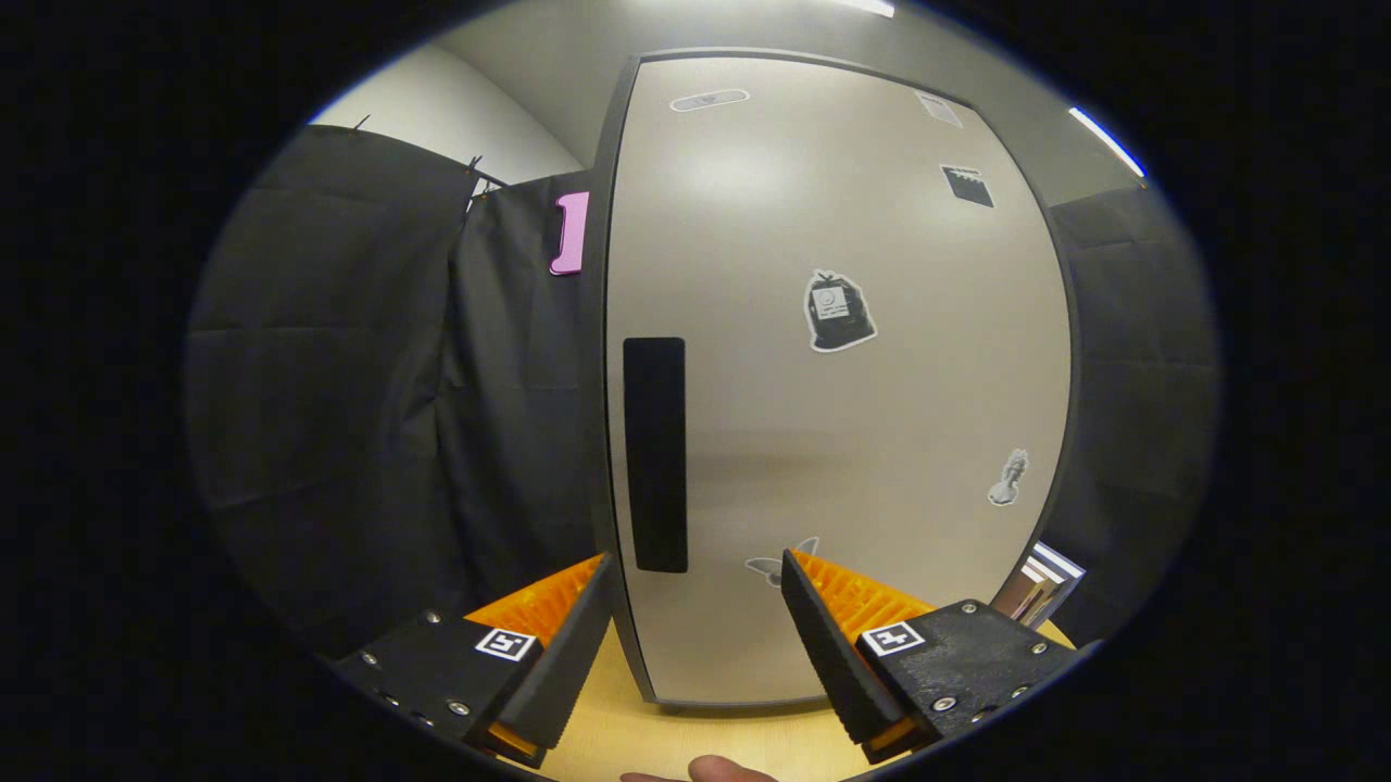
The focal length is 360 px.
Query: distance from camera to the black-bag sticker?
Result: about 185 mm
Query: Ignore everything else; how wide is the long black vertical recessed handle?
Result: about 34 mm
